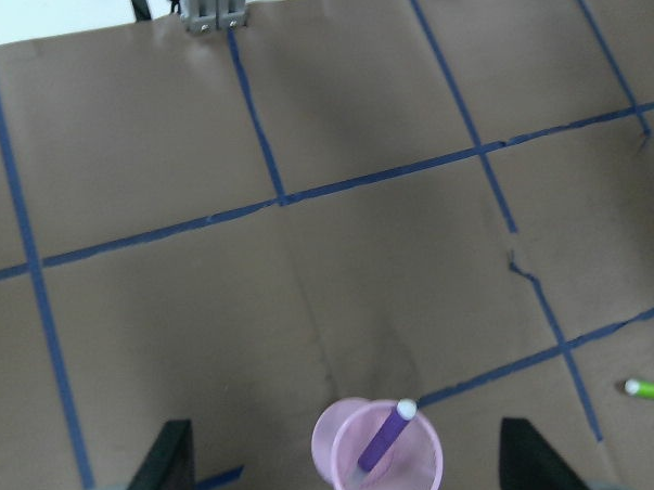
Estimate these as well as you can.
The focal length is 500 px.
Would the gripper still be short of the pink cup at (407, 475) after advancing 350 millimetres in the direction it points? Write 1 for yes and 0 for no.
0
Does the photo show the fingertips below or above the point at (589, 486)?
above
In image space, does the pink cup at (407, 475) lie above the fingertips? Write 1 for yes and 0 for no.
0
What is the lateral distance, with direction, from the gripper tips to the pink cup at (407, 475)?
right 72 millimetres
